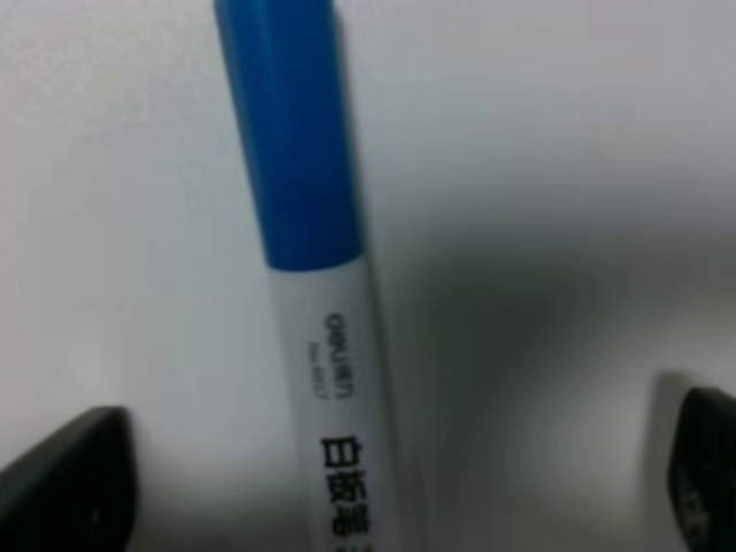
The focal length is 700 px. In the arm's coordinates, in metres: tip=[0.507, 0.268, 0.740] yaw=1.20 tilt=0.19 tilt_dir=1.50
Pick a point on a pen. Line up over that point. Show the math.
Pen: pixel (280, 48)
Going straight down, the gripper lands at: (393, 450)
Gap right in the image ≈ -0.017 m
Gap up in the image ≈ 0.069 m
Image right, in the arm's axes = (cos(yaw), sin(yaw)) = (cos(1.20), sin(1.20)) = (0.362, 0.932)
Image up, in the arm's axes = (-sin(yaw), cos(yaw)) = (-0.932, 0.362)
Move = gap right × image right + gap up × image up = -0.017 × (0.362, 0.932) + 0.069 × (-0.932, 0.362) = (-0.070, 0.009) m
Target = tip + move = (0.507, 0.268) + (-0.070, 0.009) = (0.437, 0.277) m
Distance to move = √((-0.070)² + 0.009²) = 0.071 m
Lined up to begin with (within 0.02 m)? 0.071 ≥ 0.02, so no
